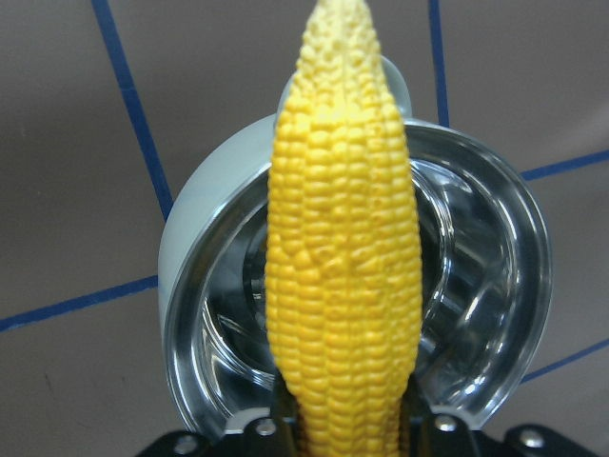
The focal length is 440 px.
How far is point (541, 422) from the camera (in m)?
0.519
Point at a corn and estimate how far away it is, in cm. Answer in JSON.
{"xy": [343, 280], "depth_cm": 11.8}
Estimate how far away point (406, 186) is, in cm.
11.7
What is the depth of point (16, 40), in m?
0.276
